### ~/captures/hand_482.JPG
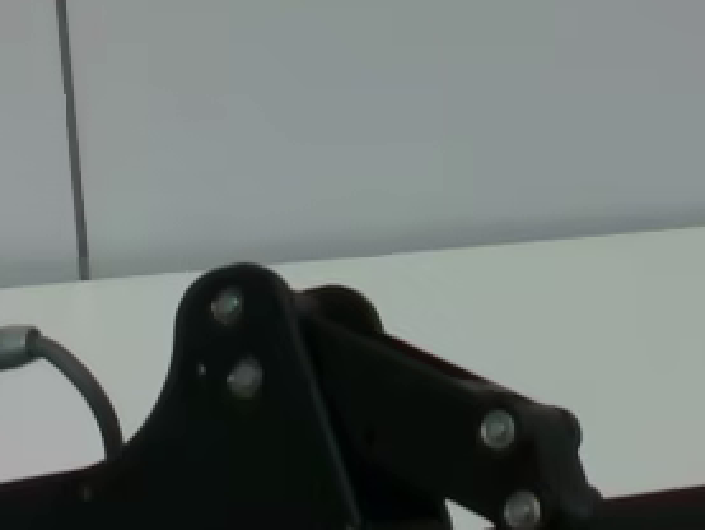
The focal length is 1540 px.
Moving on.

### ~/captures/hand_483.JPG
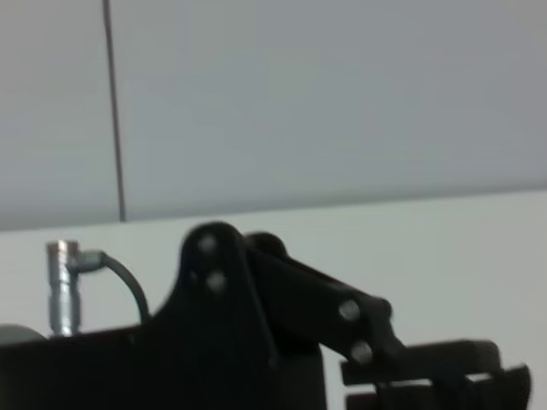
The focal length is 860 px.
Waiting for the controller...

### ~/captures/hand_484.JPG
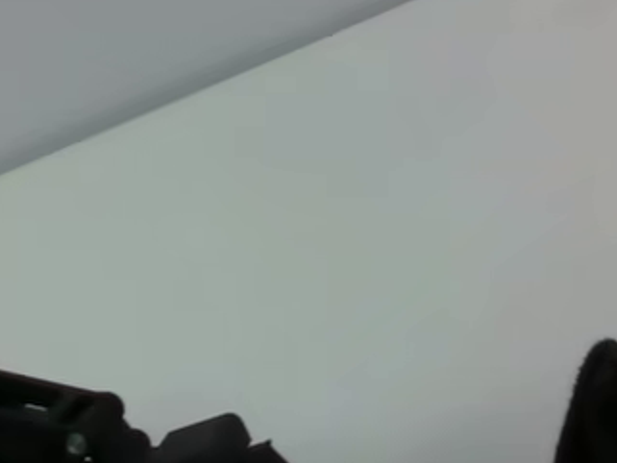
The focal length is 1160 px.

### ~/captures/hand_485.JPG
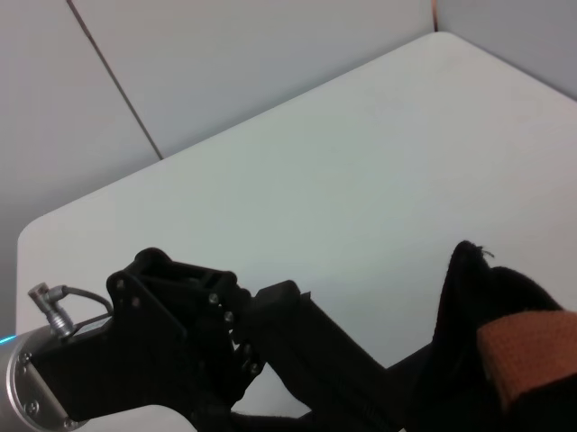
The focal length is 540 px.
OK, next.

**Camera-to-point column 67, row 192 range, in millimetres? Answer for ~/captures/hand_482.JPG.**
Close to 679 mm.

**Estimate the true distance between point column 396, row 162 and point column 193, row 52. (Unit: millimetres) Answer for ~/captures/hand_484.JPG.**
Estimated: 159 mm.

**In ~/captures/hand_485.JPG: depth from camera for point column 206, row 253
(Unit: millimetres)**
461 mm or so.

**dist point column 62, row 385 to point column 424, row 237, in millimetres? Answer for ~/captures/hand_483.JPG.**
approx 534 mm

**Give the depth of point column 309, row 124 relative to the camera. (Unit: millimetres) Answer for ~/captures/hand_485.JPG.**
Close to 563 mm.

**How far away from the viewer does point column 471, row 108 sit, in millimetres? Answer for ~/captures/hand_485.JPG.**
512 mm, roughly.

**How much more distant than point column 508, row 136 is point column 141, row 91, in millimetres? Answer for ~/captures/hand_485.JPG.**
About 77 mm further away.

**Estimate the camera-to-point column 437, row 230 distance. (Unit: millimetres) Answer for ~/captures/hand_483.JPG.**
Depth: 703 mm.

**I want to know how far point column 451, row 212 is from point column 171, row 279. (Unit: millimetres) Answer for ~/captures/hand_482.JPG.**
Straight line: 133 mm.

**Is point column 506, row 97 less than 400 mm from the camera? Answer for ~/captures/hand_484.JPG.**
No.

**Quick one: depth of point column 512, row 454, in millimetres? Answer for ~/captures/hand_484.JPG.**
Depth: 440 mm.

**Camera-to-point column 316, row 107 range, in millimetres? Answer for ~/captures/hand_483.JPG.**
It's about 690 mm away.

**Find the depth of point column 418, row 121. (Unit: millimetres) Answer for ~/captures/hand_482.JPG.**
It's roughly 692 mm from the lens.

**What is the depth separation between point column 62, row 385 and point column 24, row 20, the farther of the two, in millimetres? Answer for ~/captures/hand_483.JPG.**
My estimate is 438 mm.

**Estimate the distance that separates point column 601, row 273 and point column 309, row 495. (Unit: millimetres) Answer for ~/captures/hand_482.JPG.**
Just about 565 mm.

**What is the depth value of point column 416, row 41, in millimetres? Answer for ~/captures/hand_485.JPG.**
Around 630 mm.

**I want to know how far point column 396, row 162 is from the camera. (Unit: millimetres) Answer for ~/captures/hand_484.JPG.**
It's 599 mm away.

